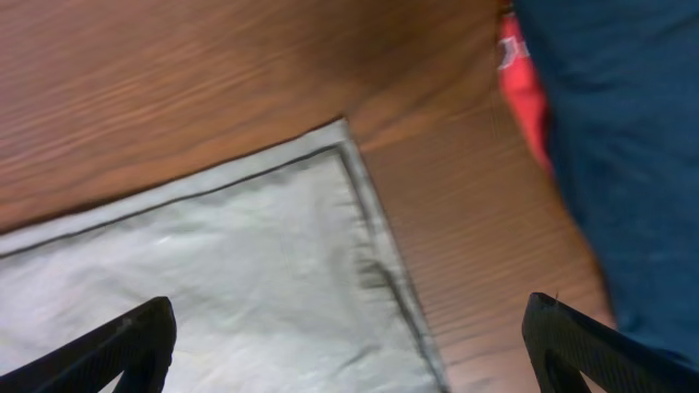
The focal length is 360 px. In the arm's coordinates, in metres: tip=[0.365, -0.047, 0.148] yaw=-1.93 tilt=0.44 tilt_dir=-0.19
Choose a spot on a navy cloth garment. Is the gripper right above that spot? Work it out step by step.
Navy cloth garment: at (615, 47)
Going straight down, the gripper lands at: (365, 246)
Offset right in the image ≈ 0.145 m
Offset up in the image ≈ 0.122 m
Image right, in the arm's axes = (cos(yaw), sin(yaw)) = (cos(-1.93), sin(-1.93)) = (-0.352, -0.936)
Image up, in the arm's axes = (-sin(yaw), cos(yaw)) = (0.936, -0.352)
Move = offset right × image right + offset up × image up = 0.145 × (-0.352, -0.936) + 0.122 × (0.936, -0.352) = (0.063, -0.179) m
Goal = tip + move = (0.365, -0.047) + (0.063, -0.179) = (0.428, -0.226) m
Length of the move = √(0.063² + (-0.179)²) = 0.190 m
Lined up (within 0.02 m)? 0.190 ≥ 0.02, so no
